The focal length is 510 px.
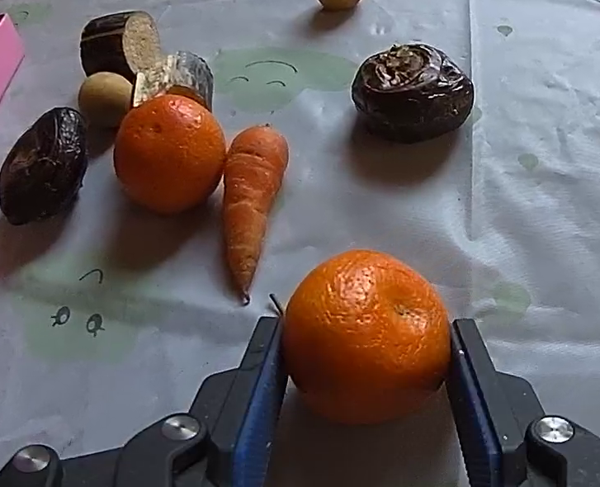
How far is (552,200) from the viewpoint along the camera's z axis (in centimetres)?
15.1

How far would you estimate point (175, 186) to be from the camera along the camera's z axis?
0.519 feet

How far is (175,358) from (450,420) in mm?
79

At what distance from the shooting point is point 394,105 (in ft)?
0.530

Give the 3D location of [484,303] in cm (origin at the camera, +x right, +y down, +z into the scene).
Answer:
(5.2, 1.8, 13.7)

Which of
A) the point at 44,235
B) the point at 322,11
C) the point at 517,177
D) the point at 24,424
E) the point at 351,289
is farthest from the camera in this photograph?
the point at 322,11

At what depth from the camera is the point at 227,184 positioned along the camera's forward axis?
0.161 metres

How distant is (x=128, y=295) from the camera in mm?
159

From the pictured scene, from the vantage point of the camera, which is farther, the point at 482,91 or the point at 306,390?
the point at 482,91

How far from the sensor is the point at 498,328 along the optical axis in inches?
5.19

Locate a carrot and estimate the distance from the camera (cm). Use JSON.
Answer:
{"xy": [249, 192], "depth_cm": 15.8}

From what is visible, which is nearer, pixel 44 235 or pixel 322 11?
pixel 44 235

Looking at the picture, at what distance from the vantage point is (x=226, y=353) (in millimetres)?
142

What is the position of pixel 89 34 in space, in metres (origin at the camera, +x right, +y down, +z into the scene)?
(-0.099, -0.092, 0.204)

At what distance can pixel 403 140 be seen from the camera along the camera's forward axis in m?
0.171

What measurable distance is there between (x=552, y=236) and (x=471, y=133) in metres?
0.051

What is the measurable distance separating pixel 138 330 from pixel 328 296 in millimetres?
71

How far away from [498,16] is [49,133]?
20.4cm
